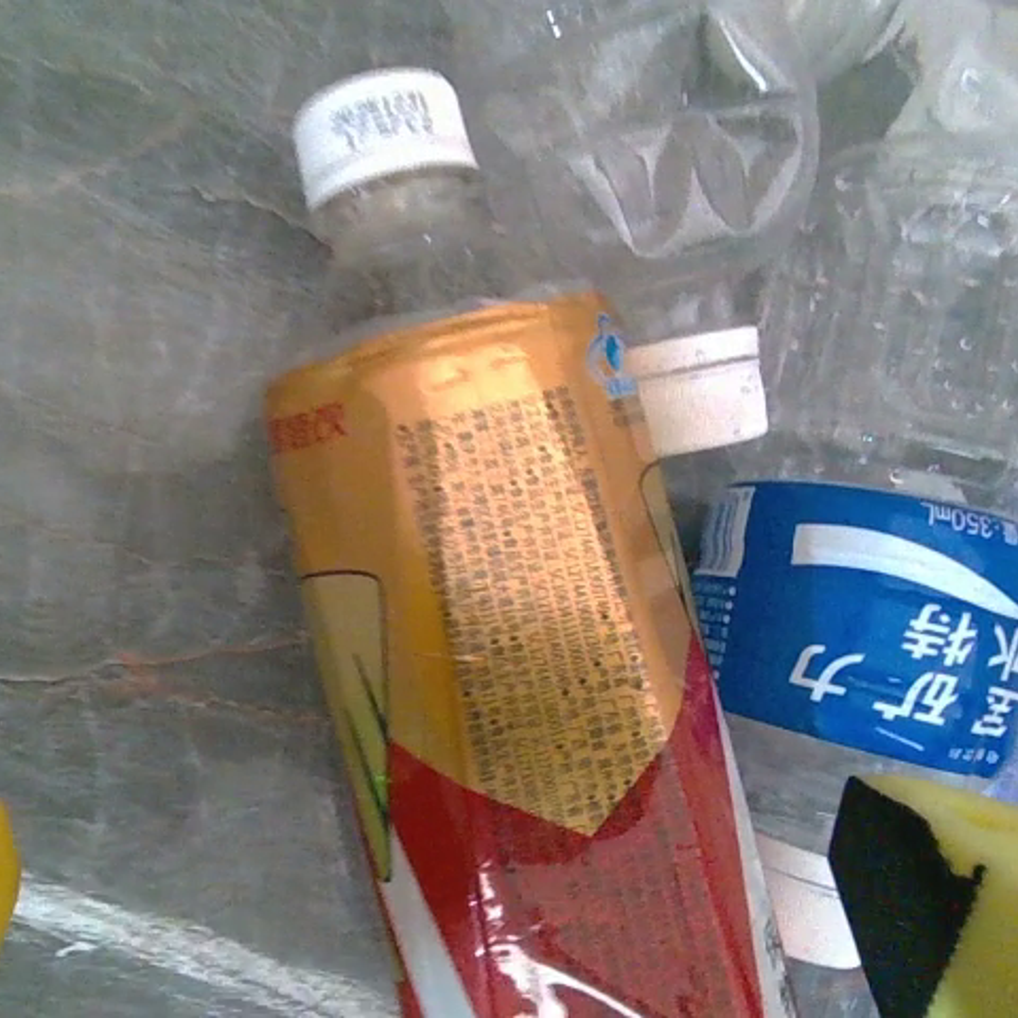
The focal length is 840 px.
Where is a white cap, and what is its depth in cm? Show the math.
Position in the image: (374, 126)
Opposite edges: (298, 151), (458, 111)
Apparent size = √((458 - 298)² + (151 - 111)²) = 165 px
True size ≈ 2.8 cm
Depth = focal length · true size / apparent size = 840 · 2.8 / 165 = 14.3 cm
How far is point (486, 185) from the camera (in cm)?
14.7
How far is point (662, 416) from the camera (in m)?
0.151
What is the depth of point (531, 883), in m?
0.123
